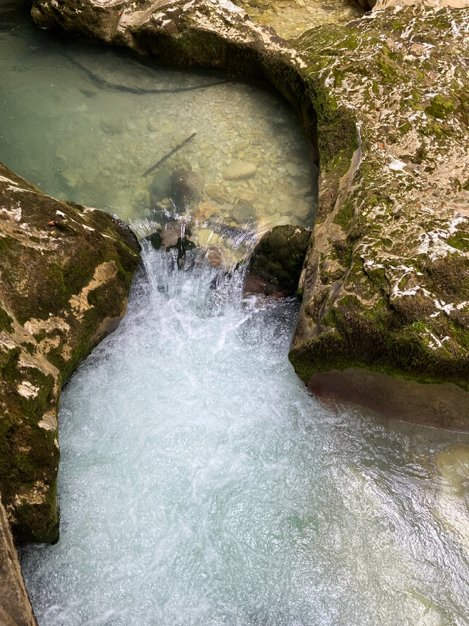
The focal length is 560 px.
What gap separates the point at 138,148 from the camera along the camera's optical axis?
19.9 feet

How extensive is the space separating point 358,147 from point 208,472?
3.03 meters

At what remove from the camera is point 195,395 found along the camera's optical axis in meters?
4.62

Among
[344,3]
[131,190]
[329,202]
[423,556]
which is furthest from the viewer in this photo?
[344,3]

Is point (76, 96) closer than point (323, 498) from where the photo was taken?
No

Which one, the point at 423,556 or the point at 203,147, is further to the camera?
the point at 203,147

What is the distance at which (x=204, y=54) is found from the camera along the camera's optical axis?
646cm

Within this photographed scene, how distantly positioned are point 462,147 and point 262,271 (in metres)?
2.06

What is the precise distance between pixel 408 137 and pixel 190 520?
140 inches

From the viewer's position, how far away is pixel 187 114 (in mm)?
6333

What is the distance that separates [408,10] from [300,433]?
15.7ft

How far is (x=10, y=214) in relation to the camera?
14.9 ft

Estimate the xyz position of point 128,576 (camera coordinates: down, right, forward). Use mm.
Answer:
(1716, -690, 3854)

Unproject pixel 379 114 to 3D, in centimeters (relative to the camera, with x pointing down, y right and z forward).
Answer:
(-184, 135, 501)

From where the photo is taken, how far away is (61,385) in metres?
4.24

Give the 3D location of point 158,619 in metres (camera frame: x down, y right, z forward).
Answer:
(1.92, -0.47, 3.71)

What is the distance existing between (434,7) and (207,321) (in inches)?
174

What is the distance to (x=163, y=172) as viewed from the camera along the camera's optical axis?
588cm

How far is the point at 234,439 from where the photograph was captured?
440cm

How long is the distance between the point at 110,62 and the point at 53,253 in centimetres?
347

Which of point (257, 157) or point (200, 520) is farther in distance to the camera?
point (257, 157)

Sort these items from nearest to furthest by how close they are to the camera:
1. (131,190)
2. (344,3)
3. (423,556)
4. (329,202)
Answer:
(423,556)
(329,202)
(131,190)
(344,3)

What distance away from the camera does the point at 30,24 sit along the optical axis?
280 inches
